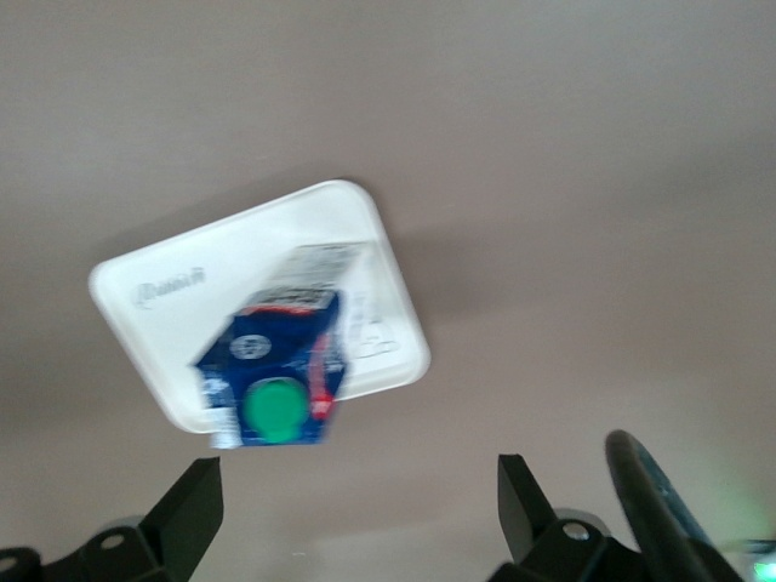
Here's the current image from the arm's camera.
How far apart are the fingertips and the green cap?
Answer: 0.095 m
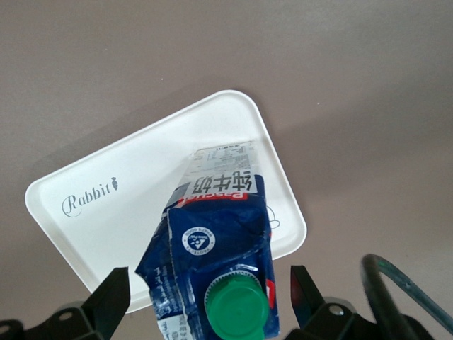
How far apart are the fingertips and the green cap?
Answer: 0.047 m
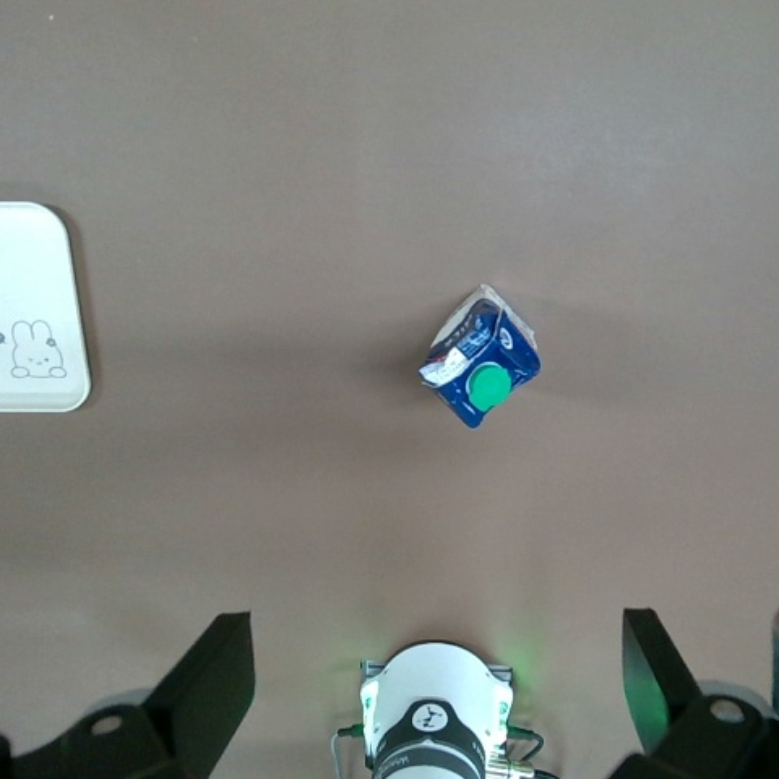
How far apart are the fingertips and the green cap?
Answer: 0.328 m
